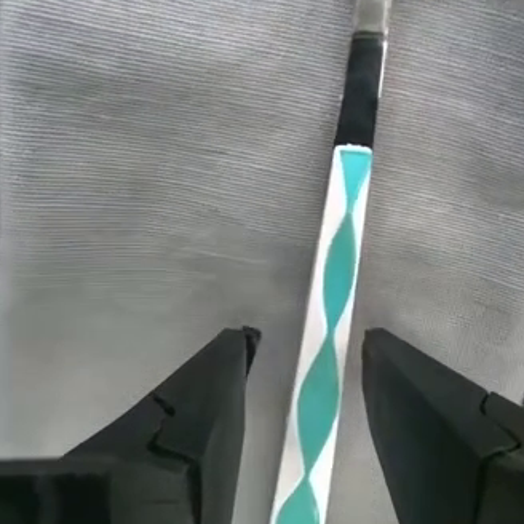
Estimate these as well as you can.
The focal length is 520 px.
- How far left or right should I steer the arm to line up with the teal-and-white handle at x=336, y=302?
- right by 3 mm
- What direction, left or right, puts the gripper in line with the grey napkin at x=141, y=222?
- left
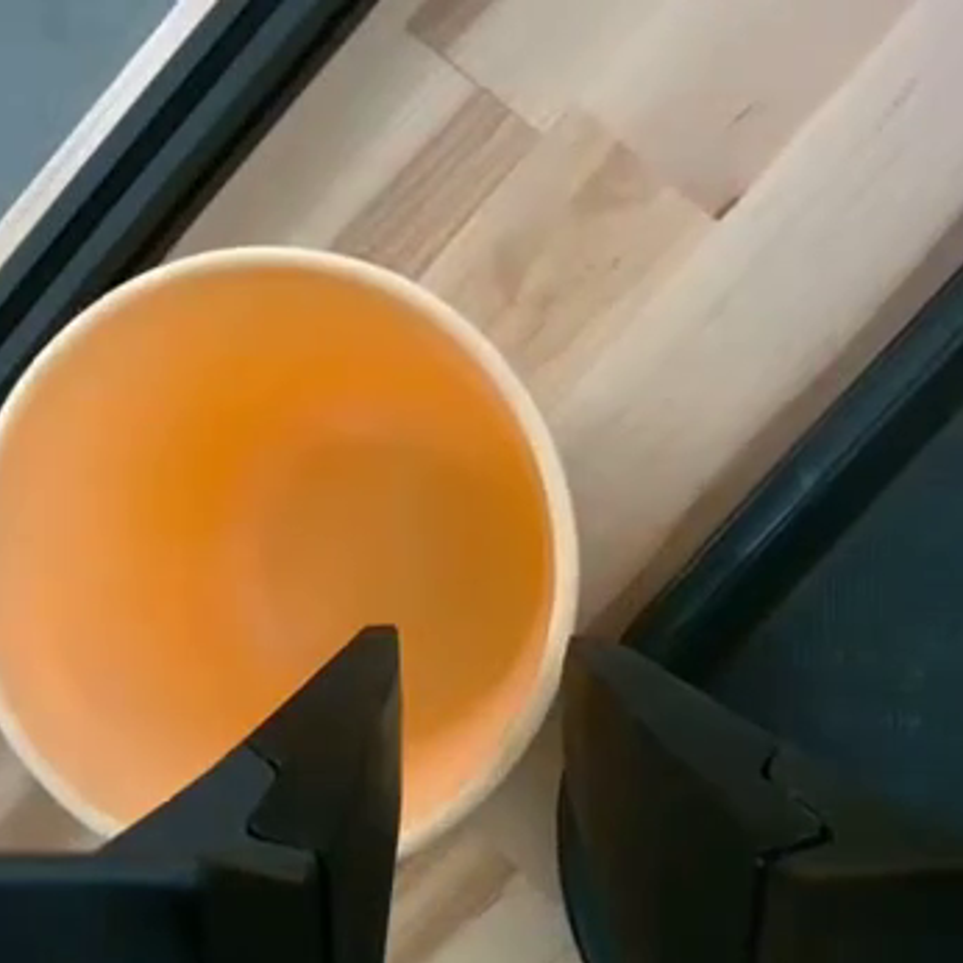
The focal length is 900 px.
- How far left or right should I steer the arm to line up with the orange cup at x=268, y=544?
- left by 38 mm
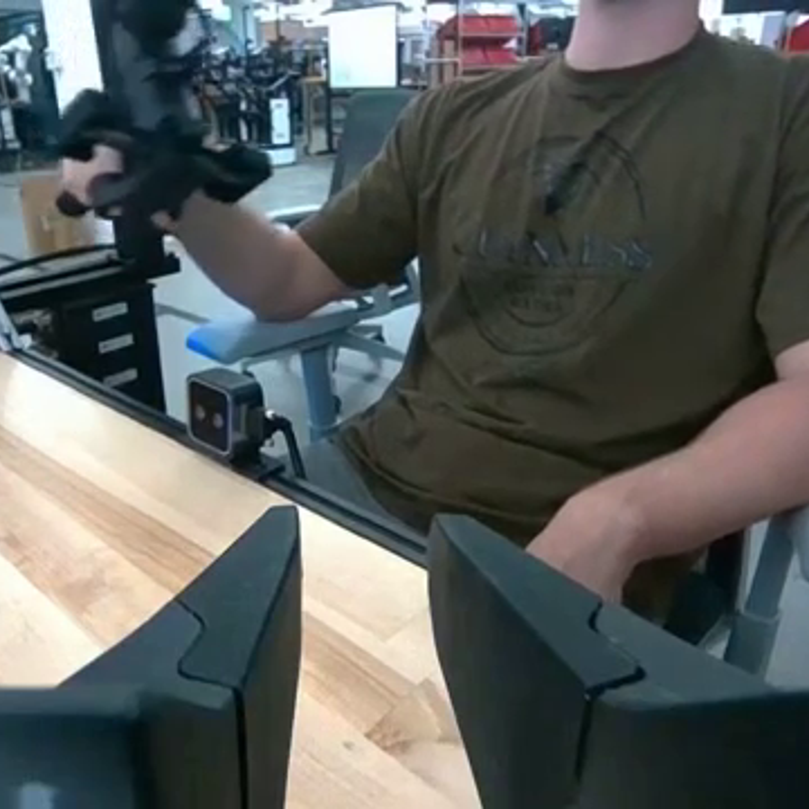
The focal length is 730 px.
- How far left or right should I steer the arm to line up with the olive shirt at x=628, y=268?
- right by 210 mm
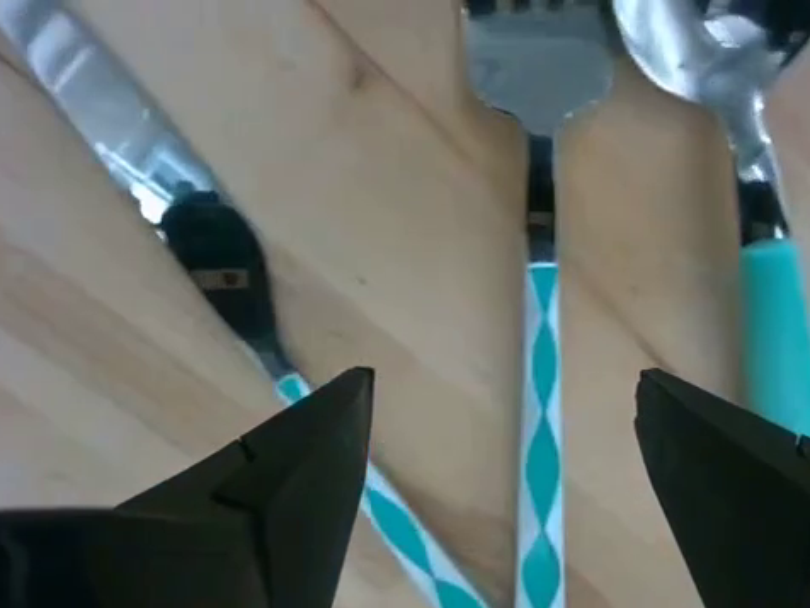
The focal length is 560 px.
- How far left or right should I steer the arm to line up with the fork at x=538, y=341?
- right by 7 mm
